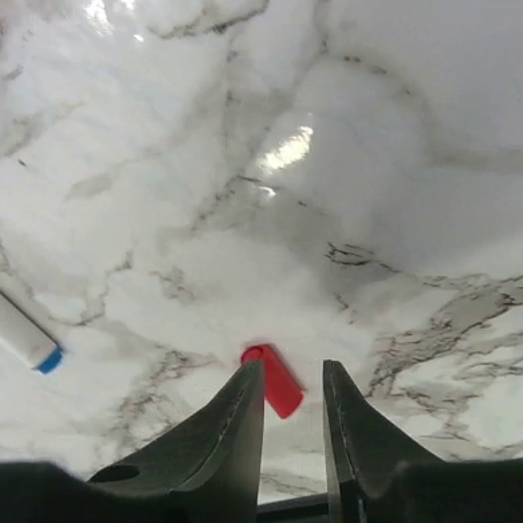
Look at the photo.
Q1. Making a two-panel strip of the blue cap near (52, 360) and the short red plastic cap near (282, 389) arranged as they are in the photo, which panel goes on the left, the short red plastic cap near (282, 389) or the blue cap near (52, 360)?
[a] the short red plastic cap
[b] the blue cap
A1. [b] the blue cap

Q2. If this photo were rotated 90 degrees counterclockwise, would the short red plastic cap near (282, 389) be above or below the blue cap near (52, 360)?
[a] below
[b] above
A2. [b] above

